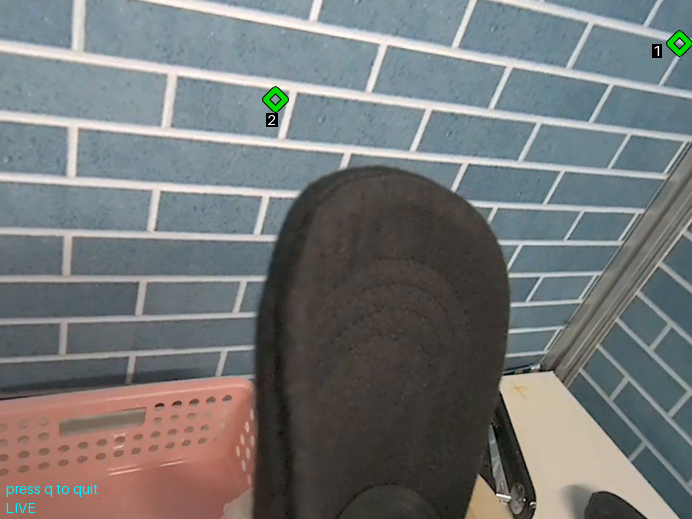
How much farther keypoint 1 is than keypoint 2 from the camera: 15.2 cm.
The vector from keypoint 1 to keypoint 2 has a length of 38.1 cm.
